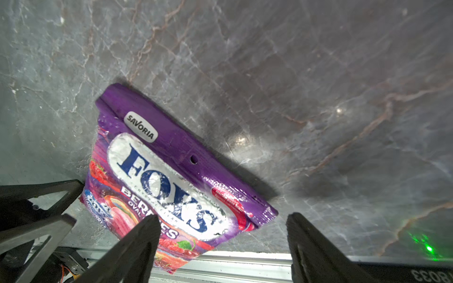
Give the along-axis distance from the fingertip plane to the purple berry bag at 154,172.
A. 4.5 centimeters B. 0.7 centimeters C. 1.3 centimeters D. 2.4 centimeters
D. 2.4 centimeters
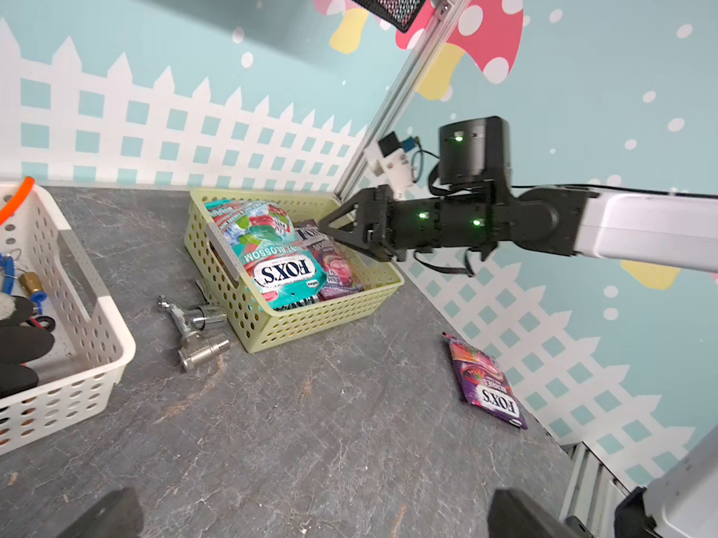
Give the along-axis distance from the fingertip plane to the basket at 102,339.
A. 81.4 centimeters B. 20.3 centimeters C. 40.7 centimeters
B. 20.3 centimeters
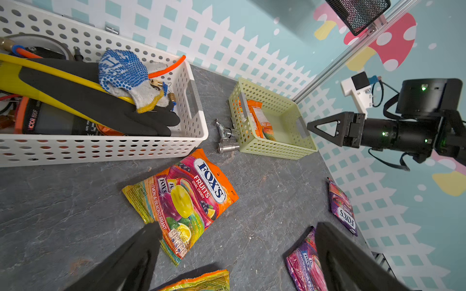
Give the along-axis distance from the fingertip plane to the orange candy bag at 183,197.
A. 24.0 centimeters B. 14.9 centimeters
B. 14.9 centimeters
